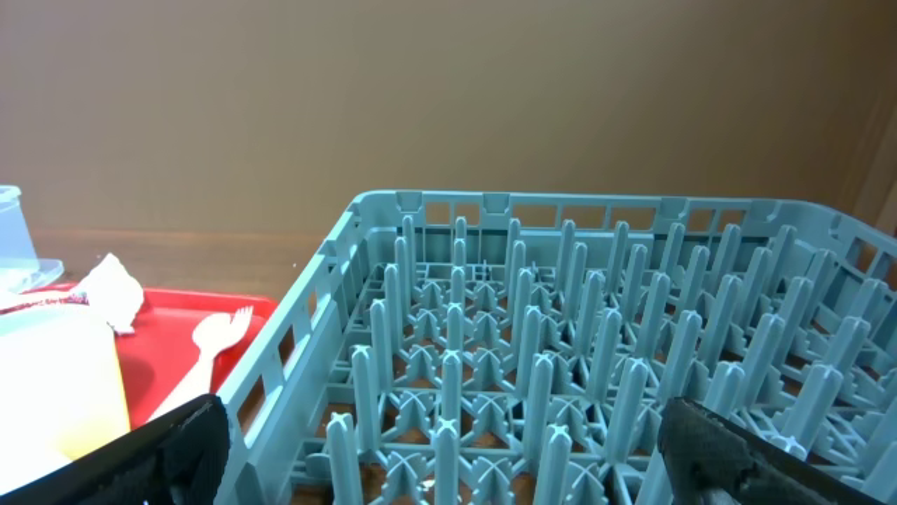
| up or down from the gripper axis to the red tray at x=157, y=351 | down |
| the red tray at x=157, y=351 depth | 40.0 centimeters |
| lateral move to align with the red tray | left by 25.6 centimeters |
